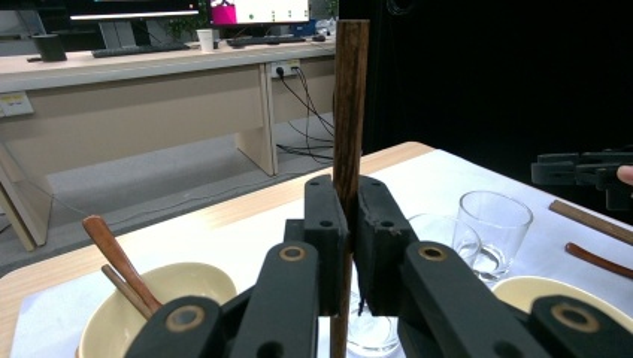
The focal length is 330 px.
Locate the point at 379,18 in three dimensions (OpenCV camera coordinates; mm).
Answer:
(292, -733, 1463)

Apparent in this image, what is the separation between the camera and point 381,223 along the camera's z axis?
8.2cm

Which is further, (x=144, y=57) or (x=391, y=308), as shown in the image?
(x=144, y=57)

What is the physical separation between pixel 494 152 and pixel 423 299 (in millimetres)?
1440

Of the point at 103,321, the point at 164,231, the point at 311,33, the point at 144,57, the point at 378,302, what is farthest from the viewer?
the point at 311,33

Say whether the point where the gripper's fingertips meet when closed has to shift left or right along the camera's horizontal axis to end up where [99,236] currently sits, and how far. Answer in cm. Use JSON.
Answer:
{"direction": "left", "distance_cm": 21.1}

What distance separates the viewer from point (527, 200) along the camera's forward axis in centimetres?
52.3

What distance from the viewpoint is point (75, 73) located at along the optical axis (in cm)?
126.4

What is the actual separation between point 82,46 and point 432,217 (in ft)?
15.387

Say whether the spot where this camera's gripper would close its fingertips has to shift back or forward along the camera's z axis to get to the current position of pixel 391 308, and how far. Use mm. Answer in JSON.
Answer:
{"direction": "back", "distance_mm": 29}

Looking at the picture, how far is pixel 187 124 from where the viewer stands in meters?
1.609

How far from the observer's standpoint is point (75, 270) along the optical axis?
42.9 centimetres

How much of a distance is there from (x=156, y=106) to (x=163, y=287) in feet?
4.561

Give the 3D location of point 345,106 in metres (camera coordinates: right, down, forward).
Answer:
(0.008, -0.020, 0.090)

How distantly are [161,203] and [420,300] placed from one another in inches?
75.68

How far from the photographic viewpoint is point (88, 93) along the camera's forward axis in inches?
52.06

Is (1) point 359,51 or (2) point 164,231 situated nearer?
(1) point 359,51

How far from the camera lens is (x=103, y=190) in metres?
1.916

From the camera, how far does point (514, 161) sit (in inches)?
49.27

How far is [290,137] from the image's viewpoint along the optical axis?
8.357 ft

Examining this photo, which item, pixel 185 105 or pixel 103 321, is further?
pixel 185 105

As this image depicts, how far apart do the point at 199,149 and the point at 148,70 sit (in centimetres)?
108.5

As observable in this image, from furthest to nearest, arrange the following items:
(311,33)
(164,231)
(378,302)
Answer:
(311,33), (164,231), (378,302)

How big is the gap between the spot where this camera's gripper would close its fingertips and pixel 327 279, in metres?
0.037

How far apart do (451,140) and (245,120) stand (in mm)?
1066

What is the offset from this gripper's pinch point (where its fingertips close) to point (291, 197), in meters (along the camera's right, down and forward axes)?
(-0.052, 0.025, 0.467)

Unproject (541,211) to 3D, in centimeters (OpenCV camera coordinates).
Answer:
(34.9, 4.8, 49.7)
